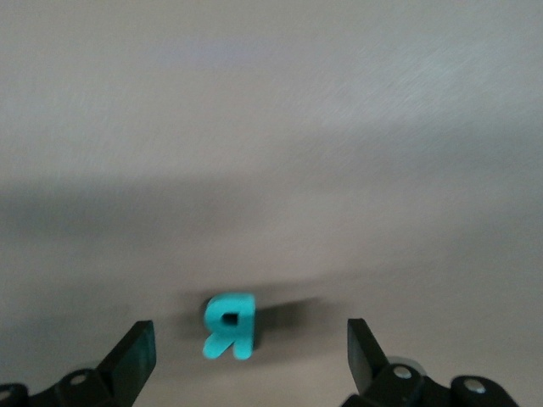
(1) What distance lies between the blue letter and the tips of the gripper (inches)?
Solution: 0.6 inches
